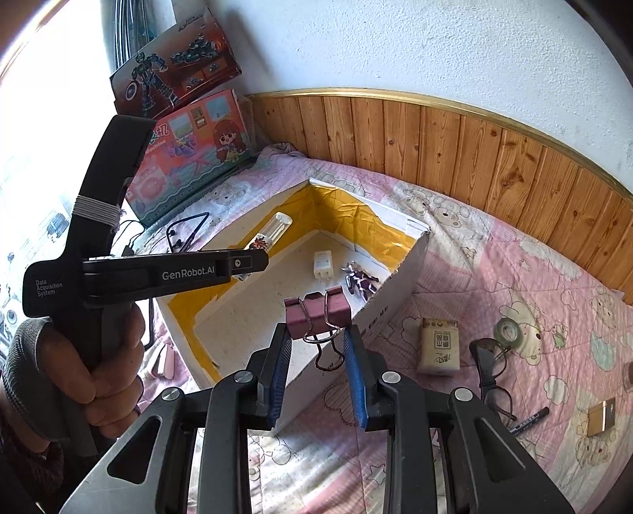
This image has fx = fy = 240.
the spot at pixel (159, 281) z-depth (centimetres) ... 9.4
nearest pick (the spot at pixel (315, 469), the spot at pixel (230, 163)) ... spot at pixel (315, 469)
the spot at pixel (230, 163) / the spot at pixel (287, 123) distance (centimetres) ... 25.0
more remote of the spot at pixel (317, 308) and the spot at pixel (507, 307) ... spot at pixel (507, 307)
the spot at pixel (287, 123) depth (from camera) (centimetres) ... 68.2
